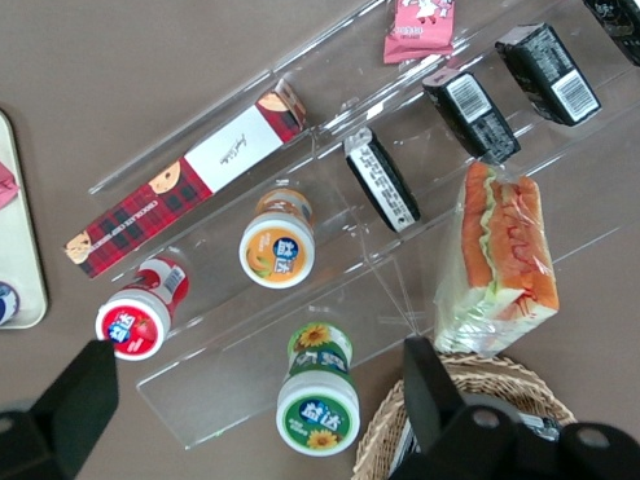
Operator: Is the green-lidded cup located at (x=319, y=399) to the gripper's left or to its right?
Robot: right
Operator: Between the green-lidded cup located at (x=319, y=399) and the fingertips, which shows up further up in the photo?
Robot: the fingertips
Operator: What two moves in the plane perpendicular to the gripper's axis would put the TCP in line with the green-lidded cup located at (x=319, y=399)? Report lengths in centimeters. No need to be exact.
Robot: right by 2, down by 11
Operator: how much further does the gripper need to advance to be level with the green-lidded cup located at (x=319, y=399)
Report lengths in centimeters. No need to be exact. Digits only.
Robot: 15
